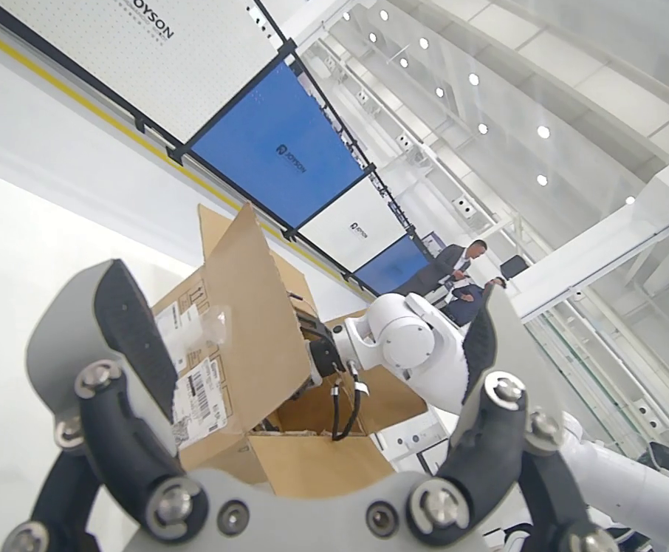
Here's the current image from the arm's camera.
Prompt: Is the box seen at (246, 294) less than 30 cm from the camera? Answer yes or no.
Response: no

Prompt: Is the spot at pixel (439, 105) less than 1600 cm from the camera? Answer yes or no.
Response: yes

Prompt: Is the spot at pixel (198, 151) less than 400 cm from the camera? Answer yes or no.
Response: yes

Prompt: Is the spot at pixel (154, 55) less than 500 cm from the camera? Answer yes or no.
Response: yes

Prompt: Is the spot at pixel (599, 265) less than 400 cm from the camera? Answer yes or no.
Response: no

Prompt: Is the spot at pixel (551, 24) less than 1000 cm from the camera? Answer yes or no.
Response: yes

